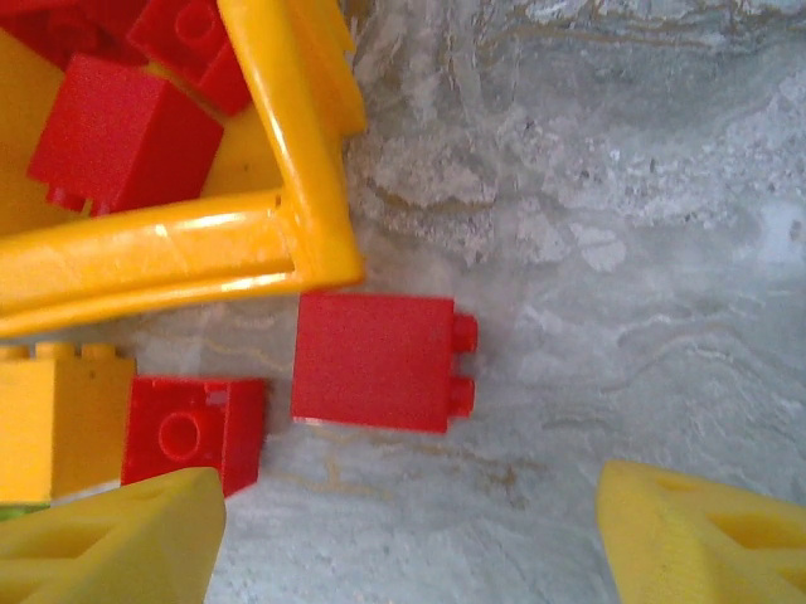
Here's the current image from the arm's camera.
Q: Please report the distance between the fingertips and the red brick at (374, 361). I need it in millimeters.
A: 32 millimeters in a straight line.
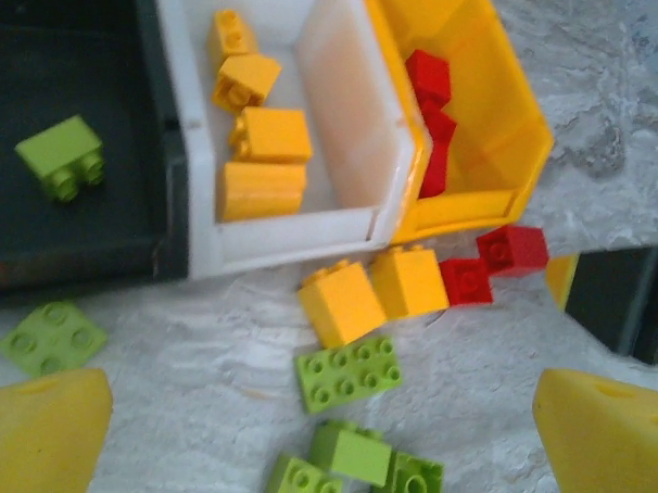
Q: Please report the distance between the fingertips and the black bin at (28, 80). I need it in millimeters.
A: 249 millimeters in a straight line.
